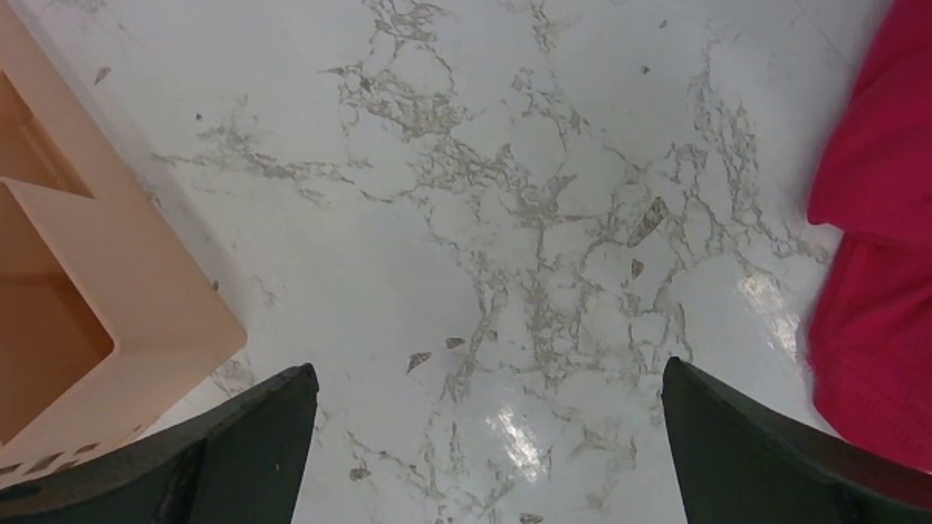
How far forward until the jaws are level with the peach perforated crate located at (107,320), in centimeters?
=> 5cm
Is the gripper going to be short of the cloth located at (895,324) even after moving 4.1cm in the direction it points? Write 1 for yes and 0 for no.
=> 1
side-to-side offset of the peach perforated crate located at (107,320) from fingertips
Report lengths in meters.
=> left 0.14m
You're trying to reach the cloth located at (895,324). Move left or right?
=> right
